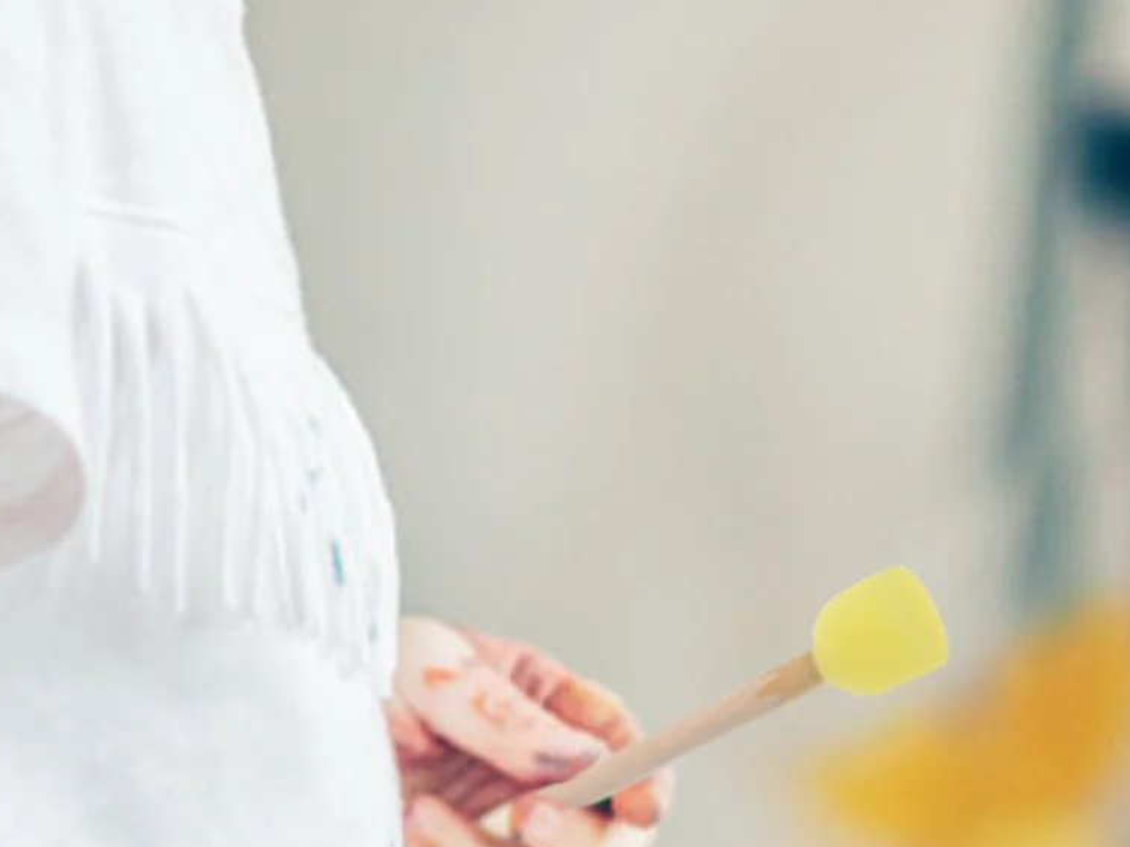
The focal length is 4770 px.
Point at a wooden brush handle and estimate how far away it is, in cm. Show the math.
Location: (630, 763)
Edges: (418, 792), (816, 682)
Size in the image = √((816 - 418)² + (792 - 682)²) = 413 px
Real size ≈ 7.8 cm
Depth = focal length × real size / size in the image = 4770 × 7.8 / 413 = 90.1 cm
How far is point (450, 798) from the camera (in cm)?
96.8
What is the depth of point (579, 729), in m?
0.97
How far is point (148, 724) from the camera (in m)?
0.78
